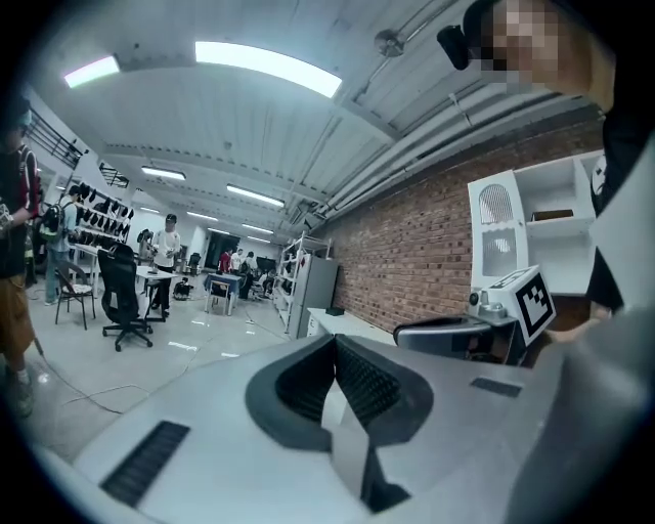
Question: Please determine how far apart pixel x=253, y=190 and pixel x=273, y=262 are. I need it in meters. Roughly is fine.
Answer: 2.3 metres

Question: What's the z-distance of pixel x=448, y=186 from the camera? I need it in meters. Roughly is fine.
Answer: 1.1 metres

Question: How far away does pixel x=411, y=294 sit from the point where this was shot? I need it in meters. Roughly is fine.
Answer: 1.3 metres

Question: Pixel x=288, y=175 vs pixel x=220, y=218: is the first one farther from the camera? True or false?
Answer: false

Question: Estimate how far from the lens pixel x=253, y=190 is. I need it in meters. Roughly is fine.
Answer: 2.9 metres

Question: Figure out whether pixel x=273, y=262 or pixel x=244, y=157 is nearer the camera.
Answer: pixel x=244, y=157

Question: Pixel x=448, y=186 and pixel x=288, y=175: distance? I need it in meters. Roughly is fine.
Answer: 2.5 metres

